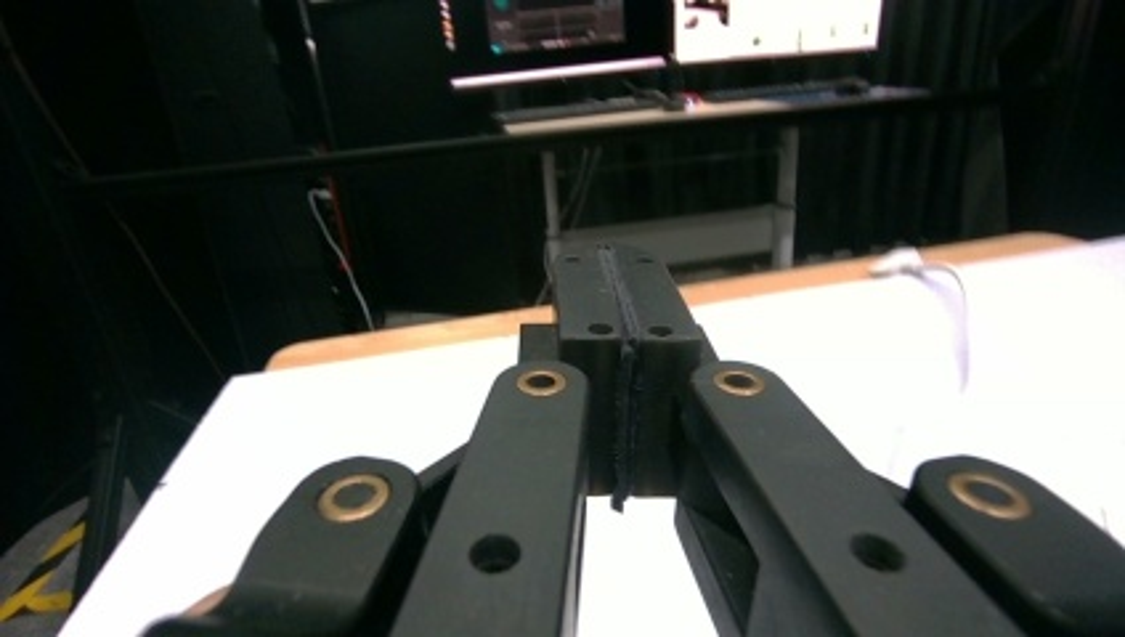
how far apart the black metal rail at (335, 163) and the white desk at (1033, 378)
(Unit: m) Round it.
1.12
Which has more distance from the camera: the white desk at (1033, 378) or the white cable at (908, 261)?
white cable
